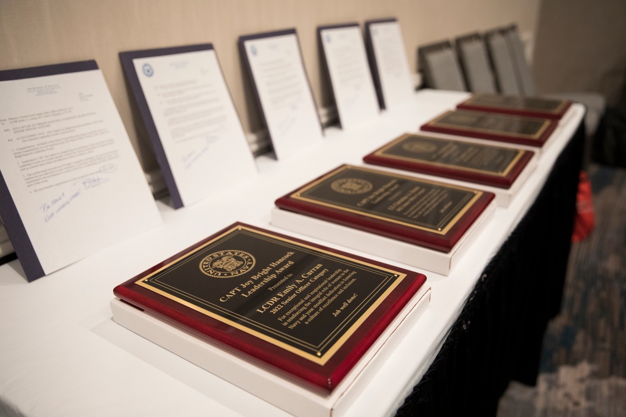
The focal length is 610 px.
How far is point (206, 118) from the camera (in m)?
1.04
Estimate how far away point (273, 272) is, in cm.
75.1
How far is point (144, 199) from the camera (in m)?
0.94
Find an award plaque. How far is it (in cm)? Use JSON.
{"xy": [276, 300], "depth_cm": 69.9}
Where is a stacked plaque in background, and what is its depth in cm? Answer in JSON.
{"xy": [388, 216], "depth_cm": 86.8}
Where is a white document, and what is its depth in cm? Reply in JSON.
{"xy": [194, 124], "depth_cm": 101.8}
